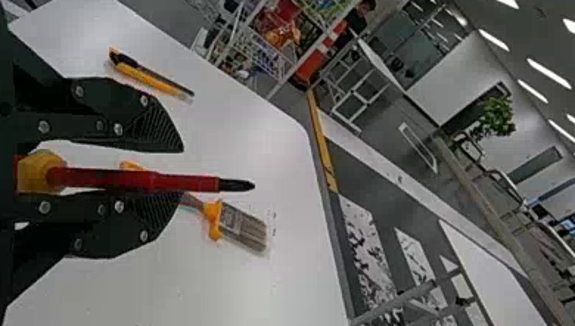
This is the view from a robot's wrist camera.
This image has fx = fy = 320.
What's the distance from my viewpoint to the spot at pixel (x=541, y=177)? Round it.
823 centimetres
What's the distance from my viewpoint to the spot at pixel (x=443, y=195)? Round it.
498 centimetres
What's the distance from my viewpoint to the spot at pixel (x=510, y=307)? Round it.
111 centimetres
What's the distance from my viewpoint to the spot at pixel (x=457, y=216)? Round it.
477 centimetres
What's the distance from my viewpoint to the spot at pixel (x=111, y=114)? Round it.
13 centimetres
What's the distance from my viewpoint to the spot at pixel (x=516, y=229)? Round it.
640 centimetres
